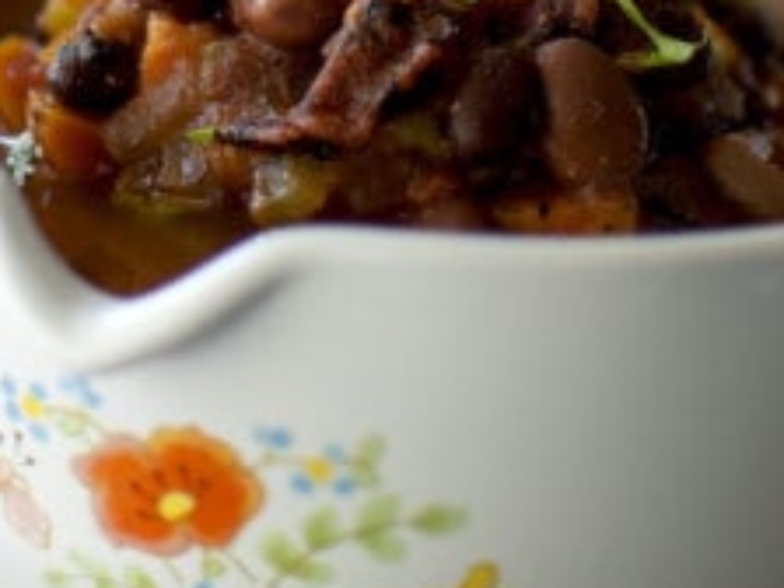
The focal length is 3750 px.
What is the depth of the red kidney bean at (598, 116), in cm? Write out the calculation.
Endpoints: (582, 39), (596, 194)
Actual span: about 2.1 cm
Span in the image = sqrt((596 - 582)^2 + (194 - 39)^2) = 156 px
Depth = focal length * actual span / span in the image = 3750 * 2.1 / 156 = 50.5 cm
